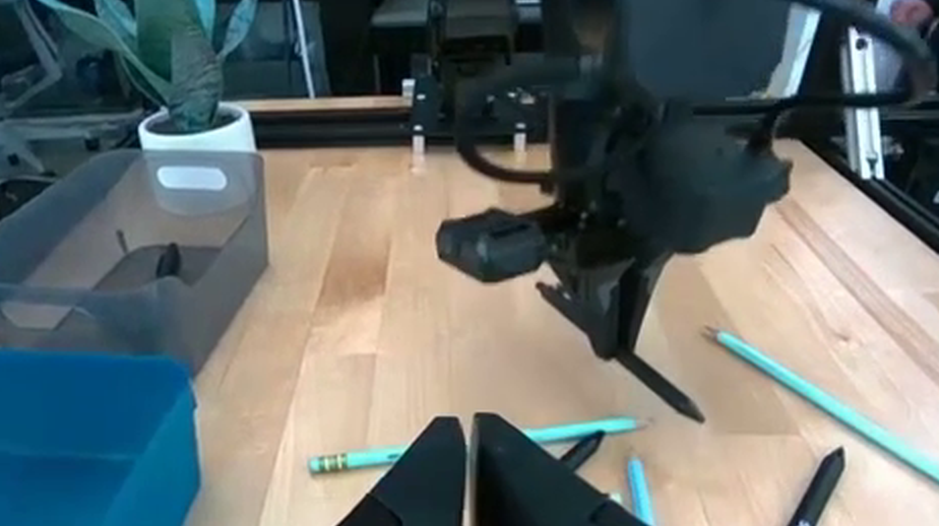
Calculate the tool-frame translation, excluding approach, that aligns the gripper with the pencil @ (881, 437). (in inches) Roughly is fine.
9 in right, 5 in down
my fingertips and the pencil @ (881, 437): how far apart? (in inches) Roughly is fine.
Approximately 13 in
